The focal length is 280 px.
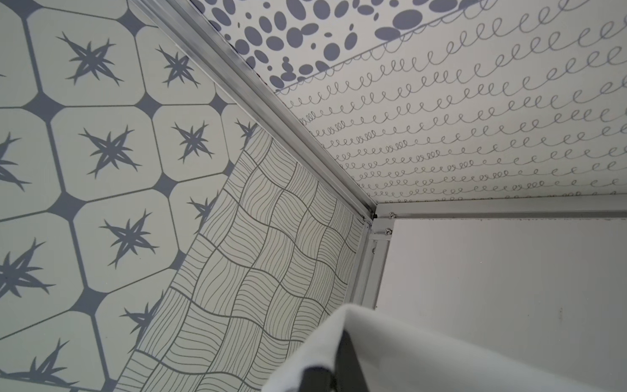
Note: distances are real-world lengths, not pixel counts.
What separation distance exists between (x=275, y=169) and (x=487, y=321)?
0.327 metres

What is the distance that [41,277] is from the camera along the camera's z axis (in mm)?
249

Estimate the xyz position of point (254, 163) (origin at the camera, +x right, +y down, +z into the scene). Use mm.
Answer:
(-80, -43, 400)

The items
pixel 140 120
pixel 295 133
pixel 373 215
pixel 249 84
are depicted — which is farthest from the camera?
pixel 373 215

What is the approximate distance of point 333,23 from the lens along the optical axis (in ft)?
0.890

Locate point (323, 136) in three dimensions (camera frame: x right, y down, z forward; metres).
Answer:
(0.017, -0.085, 0.433)

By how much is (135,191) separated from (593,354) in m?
0.465

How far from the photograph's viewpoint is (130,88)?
11.82 inches

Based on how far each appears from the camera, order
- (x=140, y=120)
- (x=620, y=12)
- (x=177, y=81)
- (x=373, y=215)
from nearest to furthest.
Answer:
(x=620, y=12)
(x=140, y=120)
(x=177, y=81)
(x=373, y=215)

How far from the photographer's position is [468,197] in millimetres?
422

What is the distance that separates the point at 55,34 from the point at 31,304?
215 mm

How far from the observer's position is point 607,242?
28.2 cm

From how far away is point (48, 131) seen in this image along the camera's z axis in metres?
0.256

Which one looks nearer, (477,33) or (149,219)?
(477,33)

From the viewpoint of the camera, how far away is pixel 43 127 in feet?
0.833

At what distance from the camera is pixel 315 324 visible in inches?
18.41

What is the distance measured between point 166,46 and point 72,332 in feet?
0.912

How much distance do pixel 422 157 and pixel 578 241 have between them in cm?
19.5

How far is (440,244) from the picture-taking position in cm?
40.4

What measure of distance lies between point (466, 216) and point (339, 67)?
0.277 meters

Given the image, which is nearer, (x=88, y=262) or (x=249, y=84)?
(x=88, y=262)

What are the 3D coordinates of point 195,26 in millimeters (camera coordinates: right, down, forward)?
(-132, -179, 325)
